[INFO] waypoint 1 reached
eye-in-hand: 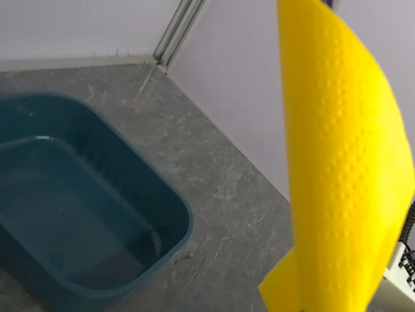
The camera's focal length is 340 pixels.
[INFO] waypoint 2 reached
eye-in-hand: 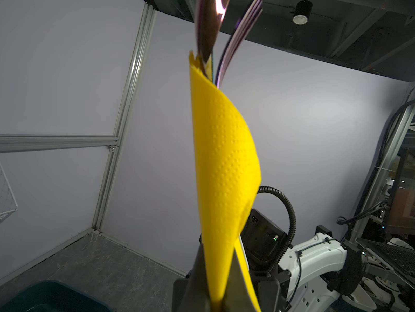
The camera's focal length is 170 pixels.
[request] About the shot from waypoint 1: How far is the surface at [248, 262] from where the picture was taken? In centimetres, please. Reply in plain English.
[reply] The depth is 54.5 cm.
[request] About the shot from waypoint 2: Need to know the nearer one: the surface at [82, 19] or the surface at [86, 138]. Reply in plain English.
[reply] The surface at [82, 19] is closer to the camera.
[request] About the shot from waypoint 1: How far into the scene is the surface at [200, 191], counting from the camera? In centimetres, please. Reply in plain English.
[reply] About 60.0 cm from the camera.
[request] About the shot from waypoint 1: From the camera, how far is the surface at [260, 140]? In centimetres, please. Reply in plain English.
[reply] Around 76.7 cm.
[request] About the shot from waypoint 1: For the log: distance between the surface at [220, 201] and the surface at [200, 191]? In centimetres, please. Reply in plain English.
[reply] approx 3.8 cm
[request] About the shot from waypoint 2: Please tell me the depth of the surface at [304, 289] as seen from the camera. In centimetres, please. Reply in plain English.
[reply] Approximately 42.8 cm.
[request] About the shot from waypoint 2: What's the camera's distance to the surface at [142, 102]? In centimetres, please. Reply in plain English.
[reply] 78.5 cm.
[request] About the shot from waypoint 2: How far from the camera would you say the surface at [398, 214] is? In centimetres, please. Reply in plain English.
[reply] Its depth is about 50.4 cm.
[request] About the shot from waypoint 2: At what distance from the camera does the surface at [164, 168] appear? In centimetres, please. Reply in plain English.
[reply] Estimated at 78.3 cm.
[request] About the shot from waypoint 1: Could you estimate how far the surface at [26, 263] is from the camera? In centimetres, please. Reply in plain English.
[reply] Estimated at 37.6 cm.
